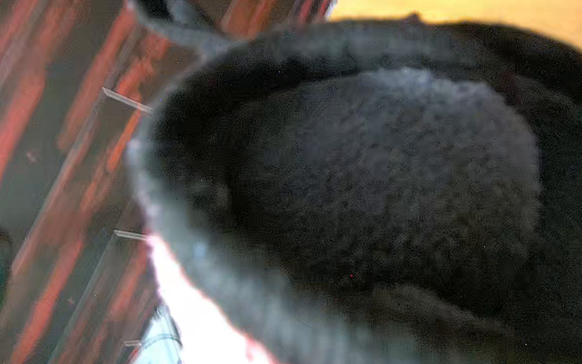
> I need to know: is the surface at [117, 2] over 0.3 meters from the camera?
yep
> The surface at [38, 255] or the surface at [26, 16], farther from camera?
surface at [38, 255]
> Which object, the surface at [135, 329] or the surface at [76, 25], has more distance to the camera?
surface at [135, 329]
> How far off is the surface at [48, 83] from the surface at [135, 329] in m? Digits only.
0.506
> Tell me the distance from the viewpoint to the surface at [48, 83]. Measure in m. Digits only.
0.589
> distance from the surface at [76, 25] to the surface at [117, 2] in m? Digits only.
0.067
